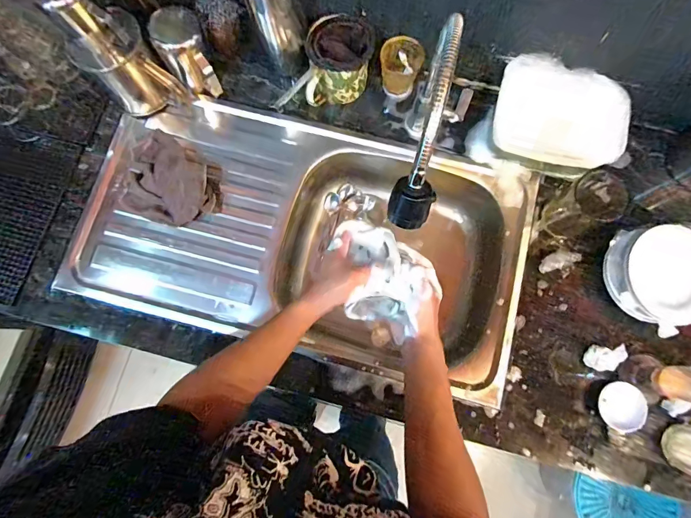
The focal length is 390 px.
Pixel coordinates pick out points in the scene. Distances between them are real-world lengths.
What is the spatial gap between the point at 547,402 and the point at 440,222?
367 millimetres

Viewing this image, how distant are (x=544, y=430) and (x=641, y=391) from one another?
6.35 inches

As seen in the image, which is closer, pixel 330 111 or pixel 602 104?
pixel 602 104

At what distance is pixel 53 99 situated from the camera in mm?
656

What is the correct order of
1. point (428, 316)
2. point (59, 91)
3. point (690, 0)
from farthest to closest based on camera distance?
point (59, 91) → point (690, 0) → point (428, 316)

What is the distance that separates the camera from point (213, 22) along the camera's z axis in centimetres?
64.4

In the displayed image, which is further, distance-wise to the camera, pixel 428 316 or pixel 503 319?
pixel 503 319

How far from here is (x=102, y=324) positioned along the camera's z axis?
0.616 m

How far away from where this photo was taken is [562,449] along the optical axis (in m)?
0.589

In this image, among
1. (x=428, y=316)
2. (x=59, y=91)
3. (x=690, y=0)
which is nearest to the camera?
(x=428, y=316)

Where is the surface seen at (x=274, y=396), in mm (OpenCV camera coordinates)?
(-105, 206, 577)

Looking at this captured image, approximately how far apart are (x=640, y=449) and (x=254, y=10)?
887 mm

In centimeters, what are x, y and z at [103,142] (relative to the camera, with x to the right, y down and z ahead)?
(-45.0, -21.7, 72.0)

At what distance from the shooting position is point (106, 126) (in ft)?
2.336

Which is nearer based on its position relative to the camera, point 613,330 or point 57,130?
point 613,330

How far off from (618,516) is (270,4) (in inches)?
60.39

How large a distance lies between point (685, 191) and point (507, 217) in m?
0.327

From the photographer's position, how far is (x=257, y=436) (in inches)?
13.69

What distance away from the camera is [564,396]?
60.4 centimetres

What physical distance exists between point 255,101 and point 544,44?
1.628 feet

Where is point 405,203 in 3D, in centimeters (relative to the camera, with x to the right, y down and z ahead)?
(6.8, -6.4, 44.3)

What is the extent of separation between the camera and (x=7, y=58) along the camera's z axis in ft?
2.039

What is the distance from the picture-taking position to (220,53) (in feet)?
2.206
